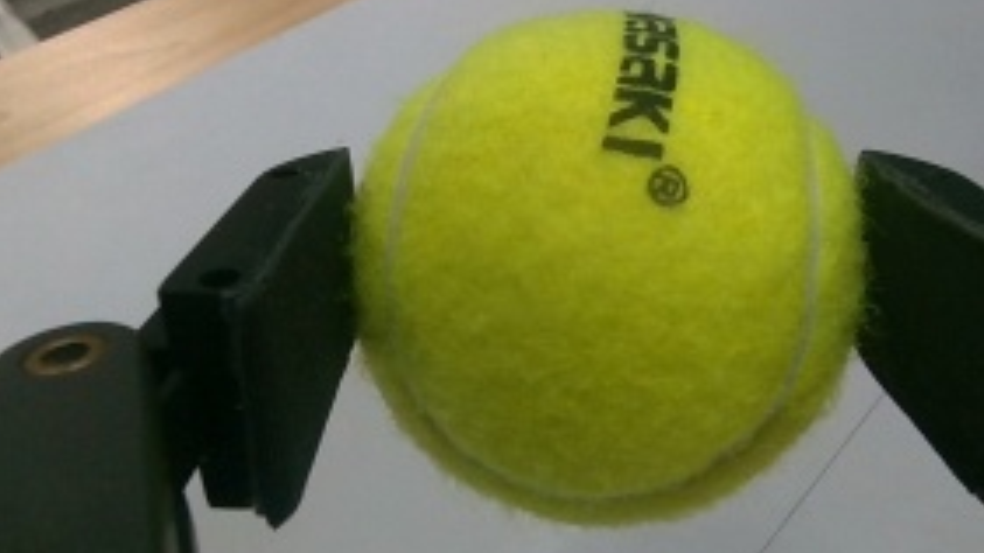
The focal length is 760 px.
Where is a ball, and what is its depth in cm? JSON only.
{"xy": [607, 260], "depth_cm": 8.6}
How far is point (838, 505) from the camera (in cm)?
23.1
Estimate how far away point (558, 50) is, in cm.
9.4
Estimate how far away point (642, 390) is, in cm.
8.8
